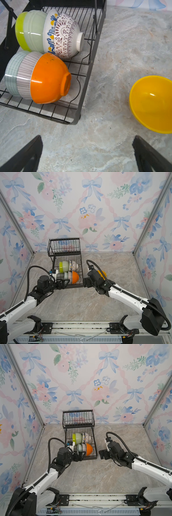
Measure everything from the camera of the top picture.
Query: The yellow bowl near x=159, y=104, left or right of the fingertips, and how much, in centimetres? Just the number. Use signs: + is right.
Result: 17.5
